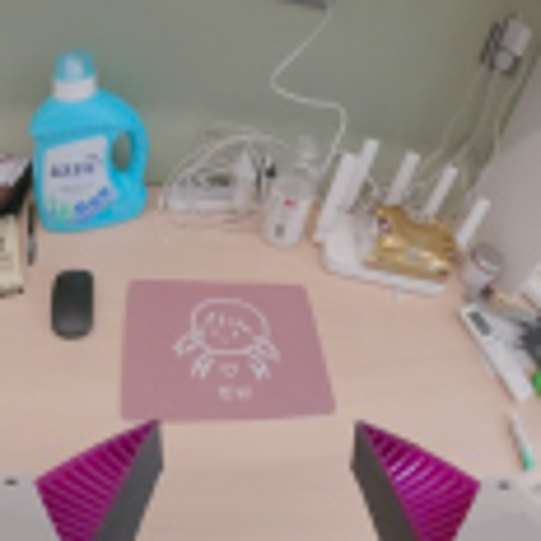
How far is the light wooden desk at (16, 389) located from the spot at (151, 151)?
My estimate is 44.3 centimetres.
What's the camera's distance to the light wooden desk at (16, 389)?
It's roughly 40.1 centimetres from the lens.
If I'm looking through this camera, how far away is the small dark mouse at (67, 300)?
The camera is 47.9 centimetres from the small dark mouse at (67, 300).
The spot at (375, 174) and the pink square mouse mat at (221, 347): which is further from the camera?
That's the spot at (375, 174).
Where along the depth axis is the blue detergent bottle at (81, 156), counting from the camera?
It's 50.7 centimetres away.
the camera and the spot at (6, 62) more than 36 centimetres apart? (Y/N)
Y
